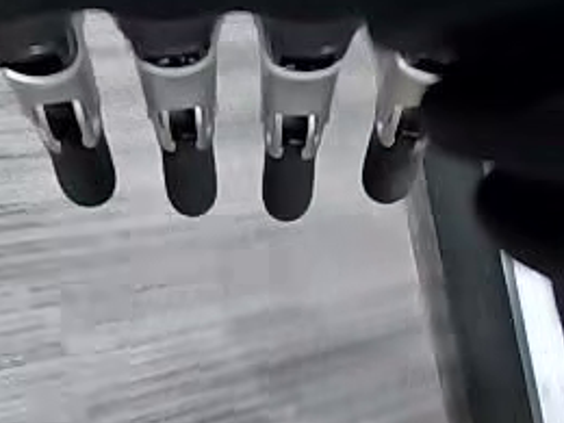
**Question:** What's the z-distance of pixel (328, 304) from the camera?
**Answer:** 774mm

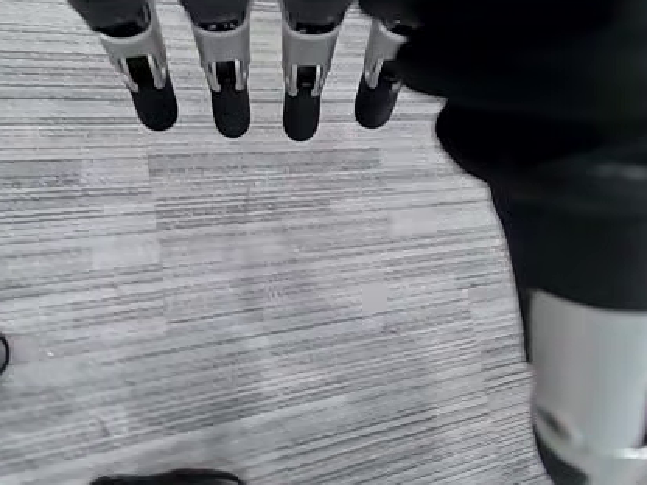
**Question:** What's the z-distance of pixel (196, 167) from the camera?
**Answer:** 642mm

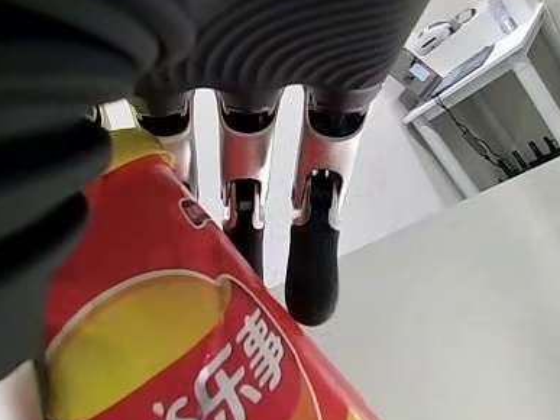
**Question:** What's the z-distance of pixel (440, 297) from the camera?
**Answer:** 416mm

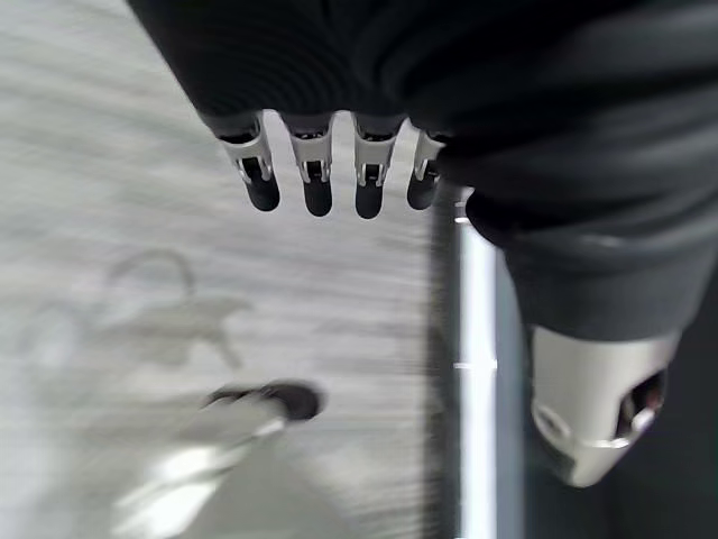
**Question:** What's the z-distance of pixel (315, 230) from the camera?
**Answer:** 688mm

